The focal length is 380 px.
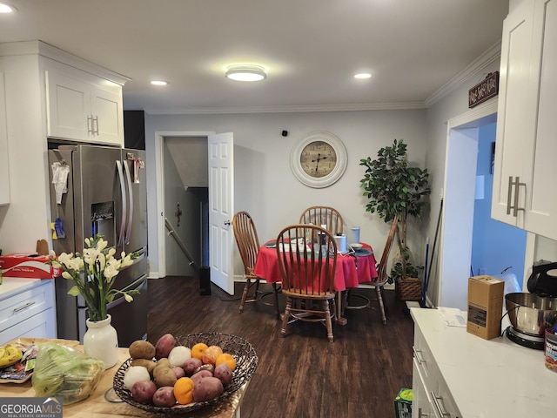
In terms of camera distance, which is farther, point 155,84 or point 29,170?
point 155,84

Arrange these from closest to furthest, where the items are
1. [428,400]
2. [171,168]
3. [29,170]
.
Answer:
[428,400] → [29,170] → [171,168]

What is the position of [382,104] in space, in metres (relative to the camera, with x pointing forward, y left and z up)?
(4.76, -1.29, 1.29)

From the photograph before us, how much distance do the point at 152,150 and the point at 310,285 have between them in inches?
123

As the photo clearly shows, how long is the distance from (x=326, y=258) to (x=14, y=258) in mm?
2258

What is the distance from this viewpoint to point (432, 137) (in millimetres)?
4426

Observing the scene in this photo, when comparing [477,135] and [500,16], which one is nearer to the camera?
[500,16]

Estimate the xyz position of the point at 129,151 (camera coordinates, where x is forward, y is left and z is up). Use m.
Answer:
(3.09, 1.20, 0.47)

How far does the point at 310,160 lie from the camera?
503 centimetres

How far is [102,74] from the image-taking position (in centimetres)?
312

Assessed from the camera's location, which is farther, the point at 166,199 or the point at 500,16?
the point at 166,199

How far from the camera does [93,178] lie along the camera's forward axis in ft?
8.69

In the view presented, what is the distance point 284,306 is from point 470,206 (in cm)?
218

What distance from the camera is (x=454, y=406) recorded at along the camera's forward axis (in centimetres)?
125

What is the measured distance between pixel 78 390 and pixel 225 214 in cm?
350

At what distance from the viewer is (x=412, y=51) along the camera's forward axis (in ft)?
8.74

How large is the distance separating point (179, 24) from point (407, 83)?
2.33m

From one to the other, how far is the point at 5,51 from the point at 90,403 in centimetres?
242

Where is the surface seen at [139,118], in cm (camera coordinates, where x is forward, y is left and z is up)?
(526, 190, 123)

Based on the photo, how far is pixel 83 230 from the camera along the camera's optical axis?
259 centimetres

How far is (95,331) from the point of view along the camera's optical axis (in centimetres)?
138

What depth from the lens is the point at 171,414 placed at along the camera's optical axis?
1.10m

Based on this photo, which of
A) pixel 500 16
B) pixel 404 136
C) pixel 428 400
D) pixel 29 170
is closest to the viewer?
pixel 428 400
